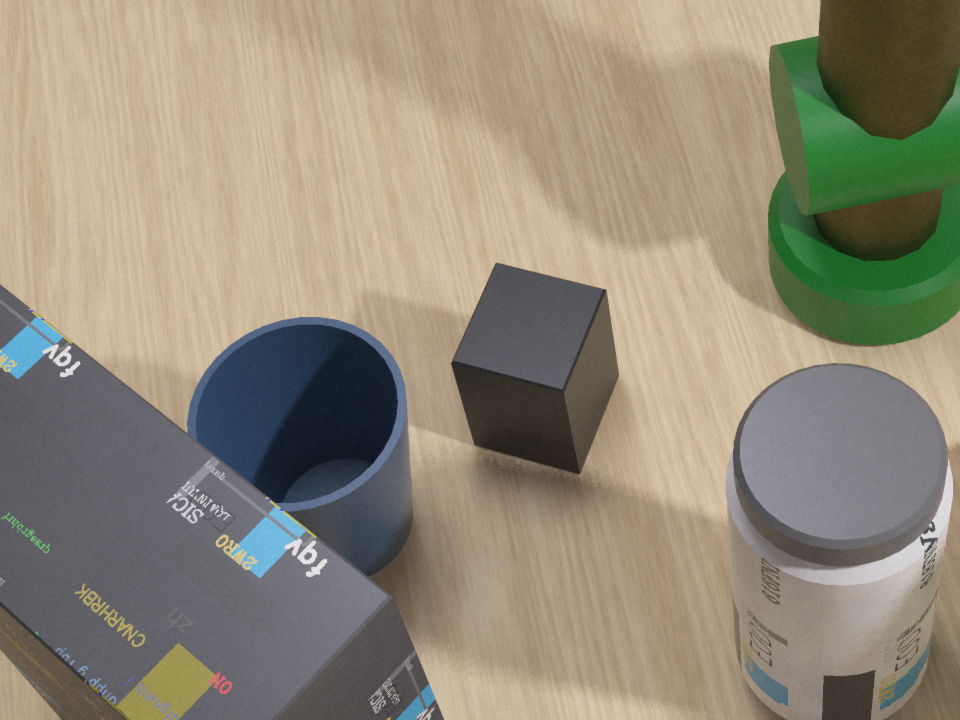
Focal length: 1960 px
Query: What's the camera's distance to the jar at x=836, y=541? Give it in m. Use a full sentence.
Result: In camera coordinates, the jar at x=836, y=541 has a depth of 0.539m.
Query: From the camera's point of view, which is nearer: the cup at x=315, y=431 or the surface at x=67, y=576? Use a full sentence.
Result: In this photo, of the cup at x=315, y=431 and the surface at x=67, y=576, the one closer to the camera is the surface at x=67, y=576.
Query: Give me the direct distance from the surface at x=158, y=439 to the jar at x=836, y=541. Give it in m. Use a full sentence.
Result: The jar at x=836, y=541 lies at a distance from the surface at x=158, y=439 of about 0.187m.
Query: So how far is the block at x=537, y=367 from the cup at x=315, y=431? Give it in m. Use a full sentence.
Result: The distance of the block at x=537, y=367 from the cup at x=315, y=431 is about 0.095m.
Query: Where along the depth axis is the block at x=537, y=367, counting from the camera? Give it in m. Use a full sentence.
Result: The range from the camera to the block at x=537, y=367 is 0.675m.
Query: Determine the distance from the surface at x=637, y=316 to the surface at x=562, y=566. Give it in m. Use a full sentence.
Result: In the real scene, the surface at x=637, y=316 and the surface at x=562, y=566 are separated by 0.109m, point to point.
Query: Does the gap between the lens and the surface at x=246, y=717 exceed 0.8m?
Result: No
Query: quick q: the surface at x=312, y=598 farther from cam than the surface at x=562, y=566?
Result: No
